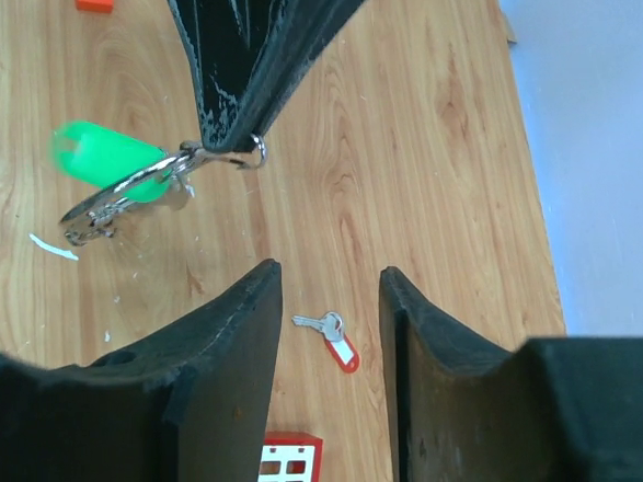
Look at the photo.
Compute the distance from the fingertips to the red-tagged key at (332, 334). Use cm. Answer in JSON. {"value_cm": 29.5}
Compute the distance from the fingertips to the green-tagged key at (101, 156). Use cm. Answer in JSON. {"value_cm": 10.1}
